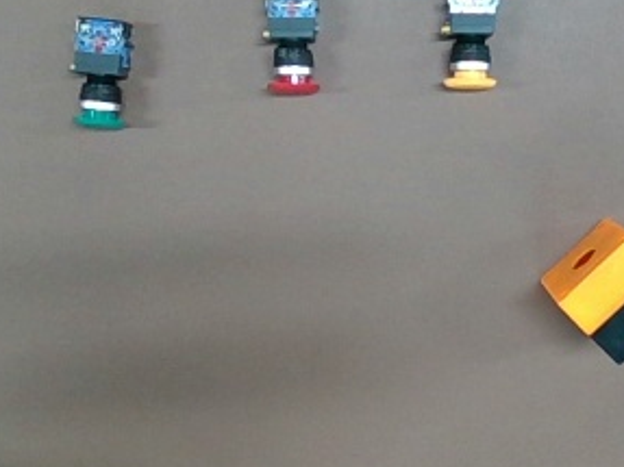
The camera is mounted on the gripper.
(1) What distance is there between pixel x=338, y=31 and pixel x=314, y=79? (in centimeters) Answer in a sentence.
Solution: The Euclidean distance from pixel x=338, y=31 to pixel x=314, y=79 measures 4.0 cm.
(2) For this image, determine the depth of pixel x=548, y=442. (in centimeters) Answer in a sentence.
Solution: Relative to the camera, pixel x=548, y=442 sits at a depth of 67.0 cm.
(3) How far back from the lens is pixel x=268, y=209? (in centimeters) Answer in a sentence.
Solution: The camera depth at pixel x=268, y=209 is 65.6 cm.
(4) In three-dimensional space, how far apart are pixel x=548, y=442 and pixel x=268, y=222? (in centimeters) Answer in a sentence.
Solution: distance from pixel x=548, y=442 to pixel x=268, y=222 is roughly 28.7 cm
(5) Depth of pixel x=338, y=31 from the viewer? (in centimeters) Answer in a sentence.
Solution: The camera is separated from pixel x=338, y=31 by 62.6 cm.
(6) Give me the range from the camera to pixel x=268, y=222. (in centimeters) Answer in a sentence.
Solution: The camera depth at pixel x=268, y=222 is 65.8 cm.
